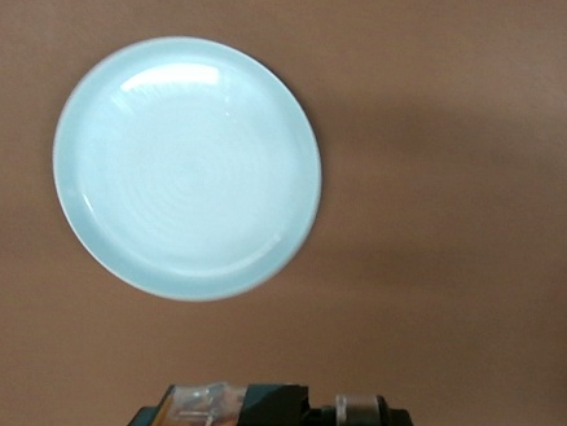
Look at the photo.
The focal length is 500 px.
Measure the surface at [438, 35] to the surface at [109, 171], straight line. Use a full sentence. The surface at [109, 171] lies at a distance from the surface at [438, 35] of about 25.3 centimeters.
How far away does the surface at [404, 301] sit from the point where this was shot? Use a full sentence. From the lens, the surface at [404, 301] is about 40.8 centimeters away.
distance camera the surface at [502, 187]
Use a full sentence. In this image, the depth of the surface at [502, 187] is roughly 38.8 centimeters.
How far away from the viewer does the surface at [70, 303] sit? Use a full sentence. The picture puts the surface at [70, 303] at a depth of 40.0 centimeters.
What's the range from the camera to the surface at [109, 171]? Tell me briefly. The depth at the surface at [109, 171] is 37.0 centimeters.
